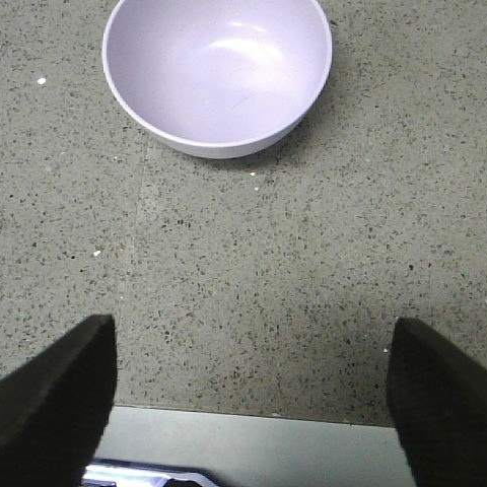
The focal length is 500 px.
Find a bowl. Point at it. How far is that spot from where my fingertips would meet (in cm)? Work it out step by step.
Where the fingertips would meet: pixel (256, 352), depth ~ 12.0 cm
Bowl: pixel (218, 76), depth ~ 34.4 cm
Ahead = object depth - fingertip depth = 34.4 - 12.0 = 22.4 cm
Right of the fingertips ~ -2.6 cm
Down from the fingertips ~ -13.3 cm
Straight-line distance = sqrt(ahead**2 + right**2 + down**2) = sqrt(22.4**2 + (-2.6)**2 + (-13.3)**2) = 26.2 cm
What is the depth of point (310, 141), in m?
0.336
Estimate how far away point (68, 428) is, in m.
0.091
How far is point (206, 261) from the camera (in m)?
0.310
